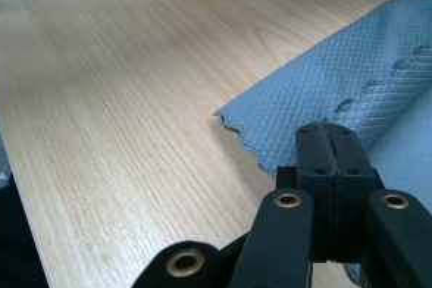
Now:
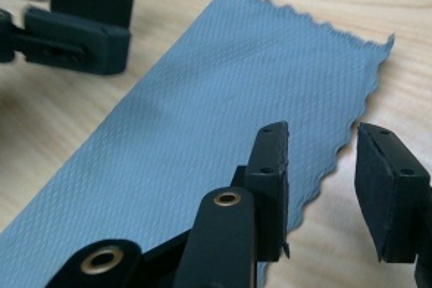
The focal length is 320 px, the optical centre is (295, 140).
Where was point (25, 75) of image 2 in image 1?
out of view
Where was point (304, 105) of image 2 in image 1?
out of view
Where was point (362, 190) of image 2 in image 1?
on the gripper
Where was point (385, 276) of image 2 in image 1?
out of view
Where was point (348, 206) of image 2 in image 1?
out of view
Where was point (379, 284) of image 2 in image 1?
out of view
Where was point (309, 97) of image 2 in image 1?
out of view
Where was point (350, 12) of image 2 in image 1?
out of view
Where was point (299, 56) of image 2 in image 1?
out of view
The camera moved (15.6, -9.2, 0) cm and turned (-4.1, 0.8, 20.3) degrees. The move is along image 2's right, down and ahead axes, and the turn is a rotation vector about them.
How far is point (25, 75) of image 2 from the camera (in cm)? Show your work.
Same point in image 1: out of view, so can't triangulate
Depth by eye ≈ 22.3 cm
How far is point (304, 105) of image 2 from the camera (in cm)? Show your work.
Same point in image 1: out of view, so can't triangulate
Depth by eye ≈ 15.7 cm
